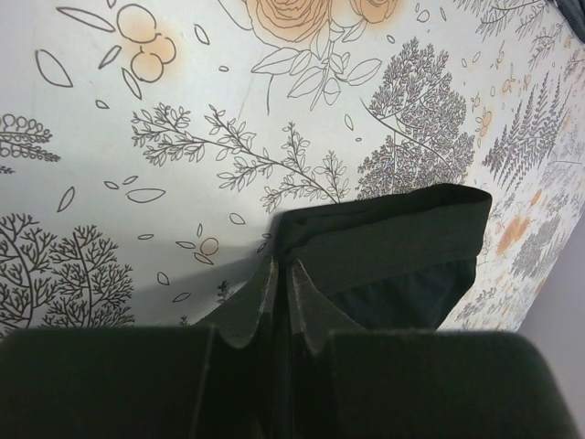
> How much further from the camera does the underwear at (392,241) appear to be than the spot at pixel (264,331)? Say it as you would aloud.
Twelve centimetres
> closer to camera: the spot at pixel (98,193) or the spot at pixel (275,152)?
The spot at pixel (98,193)
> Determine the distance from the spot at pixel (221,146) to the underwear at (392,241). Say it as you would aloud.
Twelve centimetres
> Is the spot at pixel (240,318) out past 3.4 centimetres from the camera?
Yes
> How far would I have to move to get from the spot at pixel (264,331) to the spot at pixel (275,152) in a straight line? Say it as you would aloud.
Seven centimetres
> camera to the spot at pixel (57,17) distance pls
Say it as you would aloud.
Eight centimetres
